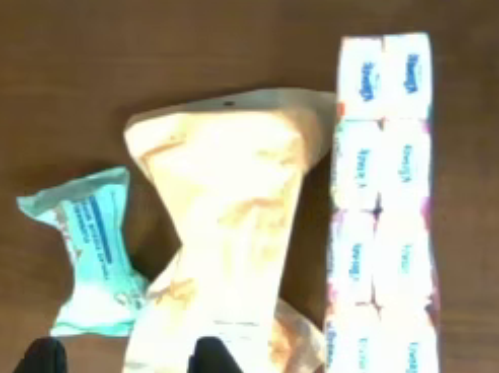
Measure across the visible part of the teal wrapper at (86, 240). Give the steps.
Actual span ~ 11.3 cm
Opposite edges: (71, 181), (111, 334)
Span in pixels = sqrt((111 - 71)**2 + (334 - 181)**2) = 158 px
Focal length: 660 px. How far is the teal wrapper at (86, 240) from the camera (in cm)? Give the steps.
Distance = focal length * actual span / span in pixels = 660 * 11.3 / 158 = 47.2 cm
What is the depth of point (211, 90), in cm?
50.2
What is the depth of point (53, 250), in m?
0.509
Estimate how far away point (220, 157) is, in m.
0.457
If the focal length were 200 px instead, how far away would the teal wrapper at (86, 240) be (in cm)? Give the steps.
Distance = focal length * actual span / span in pixels = 200 * 11.3 / 158 = 14.3 cm
